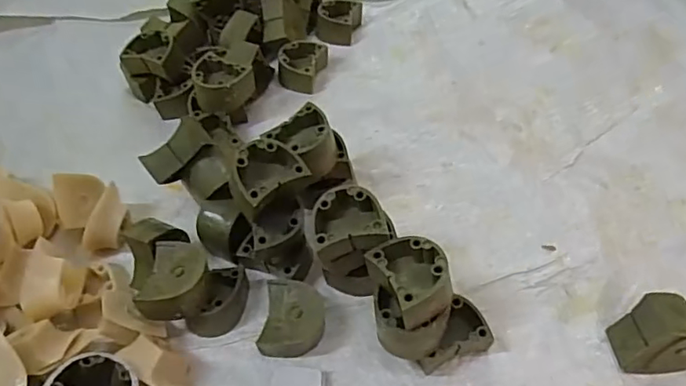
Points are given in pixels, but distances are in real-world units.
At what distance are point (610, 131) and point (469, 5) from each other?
19.0 cm

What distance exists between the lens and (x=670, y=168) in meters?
0.416

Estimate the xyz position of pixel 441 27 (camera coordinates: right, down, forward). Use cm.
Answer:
(9.6, -16.0, 52.7)

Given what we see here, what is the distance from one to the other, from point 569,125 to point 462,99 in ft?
0.300

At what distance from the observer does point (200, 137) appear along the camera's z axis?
0.380 meters

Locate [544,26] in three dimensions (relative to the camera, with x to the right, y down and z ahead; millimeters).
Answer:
(188, -156, 508)

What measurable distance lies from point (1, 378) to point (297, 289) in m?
0.170

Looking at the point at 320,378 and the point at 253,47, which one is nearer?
the point at 320,378

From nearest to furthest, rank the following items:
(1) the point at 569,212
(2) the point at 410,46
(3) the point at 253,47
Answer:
(1) the point at 569,212, (3) the point at 253,47, (2) the point at 410,46

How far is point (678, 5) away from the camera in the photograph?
51.3 cm

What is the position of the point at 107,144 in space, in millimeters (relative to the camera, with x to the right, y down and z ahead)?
(-204, -42, 472)

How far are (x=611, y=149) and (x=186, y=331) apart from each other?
35.3 cm

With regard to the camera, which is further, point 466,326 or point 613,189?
point 613,189

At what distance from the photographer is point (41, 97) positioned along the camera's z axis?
50.8 cm

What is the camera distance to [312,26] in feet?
1.789

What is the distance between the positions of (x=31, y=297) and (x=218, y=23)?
1.023 ft

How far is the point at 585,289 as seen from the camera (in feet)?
1.191

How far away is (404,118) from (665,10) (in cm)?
27.7

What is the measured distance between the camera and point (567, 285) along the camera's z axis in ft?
1.206

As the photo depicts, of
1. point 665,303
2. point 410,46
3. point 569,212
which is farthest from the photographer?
point 410,46

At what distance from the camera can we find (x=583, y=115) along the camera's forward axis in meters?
0.460

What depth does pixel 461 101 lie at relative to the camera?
1.570 feet

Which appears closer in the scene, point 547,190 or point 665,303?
point 665,303
